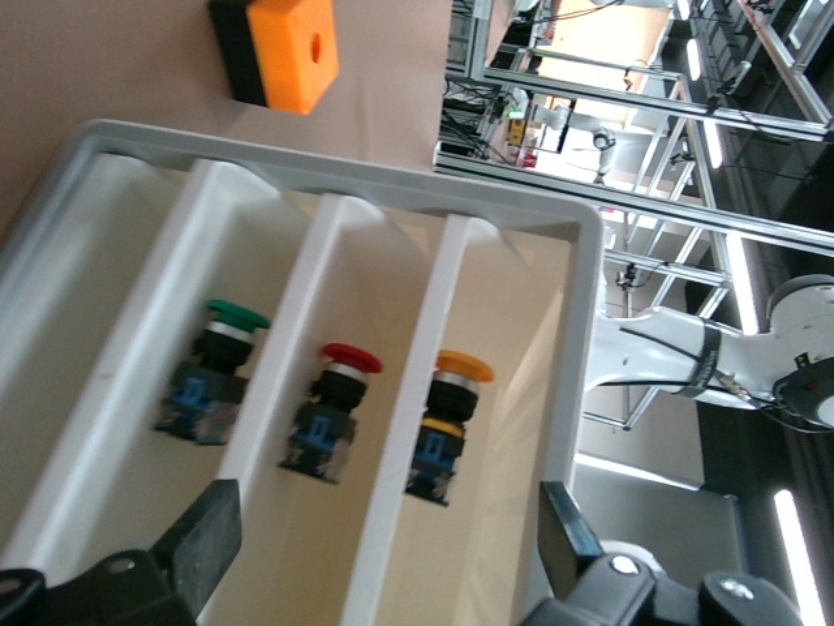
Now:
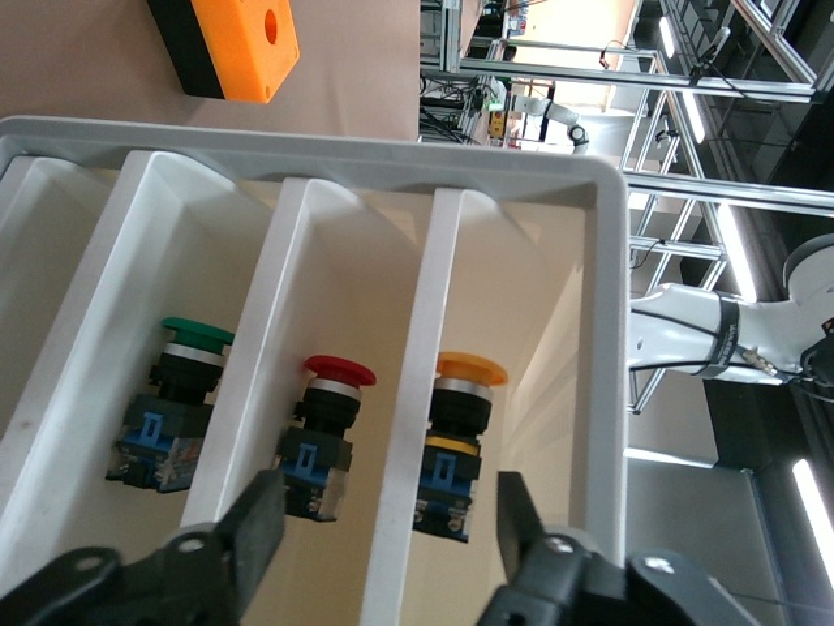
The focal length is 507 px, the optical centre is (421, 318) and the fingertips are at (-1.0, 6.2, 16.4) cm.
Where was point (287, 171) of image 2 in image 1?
[326, 187]
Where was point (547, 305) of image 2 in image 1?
[535, 320]
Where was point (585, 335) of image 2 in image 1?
[558, 350]
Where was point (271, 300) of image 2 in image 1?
[303, 295]
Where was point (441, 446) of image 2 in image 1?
[433, 427]
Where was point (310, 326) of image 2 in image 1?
[332, 318]
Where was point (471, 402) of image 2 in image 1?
[461, 394]
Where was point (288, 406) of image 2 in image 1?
[307, 384]
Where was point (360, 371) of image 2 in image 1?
[369, 359]
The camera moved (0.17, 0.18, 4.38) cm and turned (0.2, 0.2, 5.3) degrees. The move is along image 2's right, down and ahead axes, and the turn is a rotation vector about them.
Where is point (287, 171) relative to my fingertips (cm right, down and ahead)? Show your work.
In image 1: (326, 187)
Lens distortion: small
With the camera's turn undone = (326, 187) rotated by (-0.2, -0.2, -5.3) degrees = (313, 198)
Shift in y = 198 - 171 = 27 px
Pixels from centre = 198 - 318 = -120 px
Depth = (focal length * move down - pixels from centre * move ahead) / shift = (507 * 0.18 - (-120) * 4.38) / 27 = (91.26 - (-525.6)) / 27 = 616.86 / 27 = 22.8 cm
Right of the camera = (x - centre x) * depth / focal length = (287 - 421) * 22.8 / 507 = -6.0 cm
Down from the camera = (y - centre y) * depth / focal length = (171 - 318) * 22.8 / 507 = -6.6 cm
From the fingertips = (right, down, depth) - fingertips = (-6.0, -6.6, 22.8) - (-1.0, 6.2, 16.4) = (-5.0, -12.8, 6.4) cm
Is that point where the fingertips would close? no
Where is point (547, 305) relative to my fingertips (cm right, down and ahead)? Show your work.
In image 1: (535, 320)
Lens distortion: small, but there's too little parallax to triangulate reliably
Depth ≈ 26.6 cm
Right of the camera = (x - centre x) * depth / focal length = (547 - 421) * 26.6 / 507 = 6.6 cm
Down from the camera = (y - centre y) * depth / focal length = (305 - 318) * 26.6 / 507 = -0.7 cm
From the fingertips = (right, down, depth) - fingertips = (6.6, -0.7, 26.6) - (-1.0, 6.2, 16.4) = (7.6, -6.9, 10.2) cm
Is that point where the fingertips would close? no
